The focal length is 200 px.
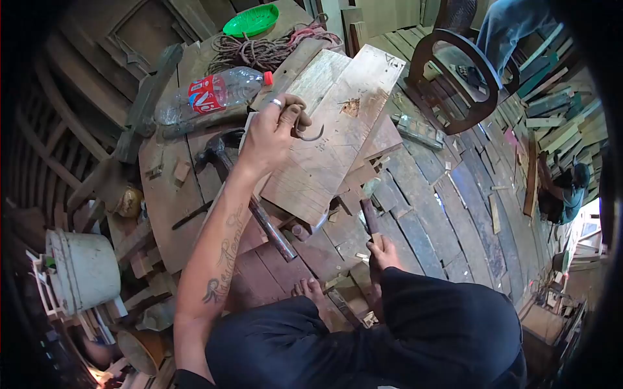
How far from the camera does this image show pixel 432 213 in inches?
39.65

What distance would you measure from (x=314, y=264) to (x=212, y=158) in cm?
81.2

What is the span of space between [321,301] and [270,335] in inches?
15.25

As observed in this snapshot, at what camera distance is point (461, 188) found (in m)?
1.001

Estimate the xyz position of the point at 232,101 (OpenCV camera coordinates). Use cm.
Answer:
(-18.3, -23.4, 41.6)

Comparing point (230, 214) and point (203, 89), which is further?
point (203, 89)

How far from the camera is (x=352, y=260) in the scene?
1.041 m

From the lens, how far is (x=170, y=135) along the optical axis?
0.420 m

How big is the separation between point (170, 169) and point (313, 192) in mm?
367

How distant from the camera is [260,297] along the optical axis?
1.064 meters

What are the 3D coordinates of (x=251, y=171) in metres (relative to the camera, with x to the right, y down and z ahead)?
(-0.077, -0.038, 0.260)

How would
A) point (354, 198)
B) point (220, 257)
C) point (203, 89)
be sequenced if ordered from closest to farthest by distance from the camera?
point (220, 257) → point (203, 89) → point (354, 198)

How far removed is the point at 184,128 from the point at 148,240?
38.6cm

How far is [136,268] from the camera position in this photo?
478 millimetres

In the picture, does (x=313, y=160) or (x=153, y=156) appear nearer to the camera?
(x=313, y=160)

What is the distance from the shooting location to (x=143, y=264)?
0.487 m

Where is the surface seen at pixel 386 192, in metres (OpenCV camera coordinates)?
(0.418, -0.037, 1.017)

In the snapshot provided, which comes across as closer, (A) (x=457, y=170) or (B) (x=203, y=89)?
(B) (x=203, y=89)

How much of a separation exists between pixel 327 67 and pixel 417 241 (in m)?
1.006

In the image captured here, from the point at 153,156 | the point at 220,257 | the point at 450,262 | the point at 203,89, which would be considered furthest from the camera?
the point at 450,262

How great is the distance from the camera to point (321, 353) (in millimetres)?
208

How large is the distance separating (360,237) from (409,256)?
0.316 m

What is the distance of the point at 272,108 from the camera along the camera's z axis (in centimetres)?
25.5
